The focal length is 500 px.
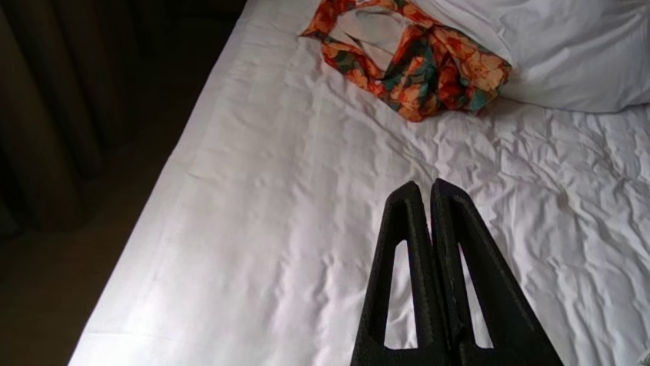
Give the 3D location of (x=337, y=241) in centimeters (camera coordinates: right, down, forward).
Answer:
(2.1, 9.4, 78.2)

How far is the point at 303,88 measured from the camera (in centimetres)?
103.6

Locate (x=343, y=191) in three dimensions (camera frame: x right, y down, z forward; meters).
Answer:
(0.034, 0.016, 0.858)

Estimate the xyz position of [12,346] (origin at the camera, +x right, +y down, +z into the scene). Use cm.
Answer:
(-76.4, 40.6, 128.0)

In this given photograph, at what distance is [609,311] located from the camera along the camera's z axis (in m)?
0.721

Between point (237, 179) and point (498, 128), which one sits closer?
point (237, 179)

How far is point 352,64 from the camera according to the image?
1.063 metres

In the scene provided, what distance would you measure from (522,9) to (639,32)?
0.258 m

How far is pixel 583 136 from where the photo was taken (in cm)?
101.4

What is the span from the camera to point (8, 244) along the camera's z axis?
58.71 inches

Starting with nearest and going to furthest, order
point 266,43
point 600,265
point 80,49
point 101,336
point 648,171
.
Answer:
point 101,336, point 600,265, point 648,171, point 266,43, point 80,49

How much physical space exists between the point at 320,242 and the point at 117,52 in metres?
1.280

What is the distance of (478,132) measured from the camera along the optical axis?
99.6 cm

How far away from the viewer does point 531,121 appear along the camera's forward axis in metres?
1.037

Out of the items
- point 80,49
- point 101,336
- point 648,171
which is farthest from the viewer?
point 80,49

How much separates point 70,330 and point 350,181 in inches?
35.54

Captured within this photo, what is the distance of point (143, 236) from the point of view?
764 millimetres

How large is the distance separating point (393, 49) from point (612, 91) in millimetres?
490

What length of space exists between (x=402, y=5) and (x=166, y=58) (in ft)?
4.035

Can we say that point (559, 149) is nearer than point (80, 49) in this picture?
Yes

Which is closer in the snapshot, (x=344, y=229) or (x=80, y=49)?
(x=344, y=229)

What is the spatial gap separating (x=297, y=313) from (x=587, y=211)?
562 millimetres

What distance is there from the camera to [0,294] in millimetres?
1380
